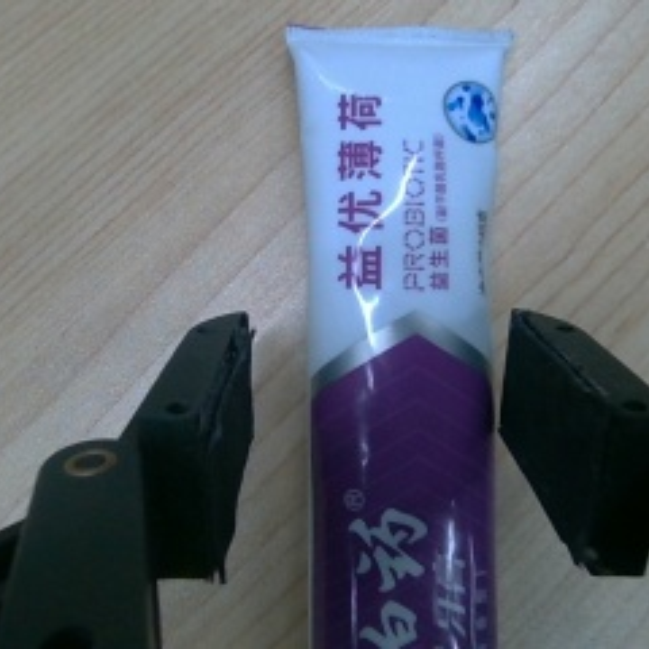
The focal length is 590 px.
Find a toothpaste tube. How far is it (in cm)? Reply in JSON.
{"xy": [401, 85], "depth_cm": 11.4}
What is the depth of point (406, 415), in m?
0.10
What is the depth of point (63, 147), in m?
0.13
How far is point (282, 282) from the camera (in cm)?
12.5
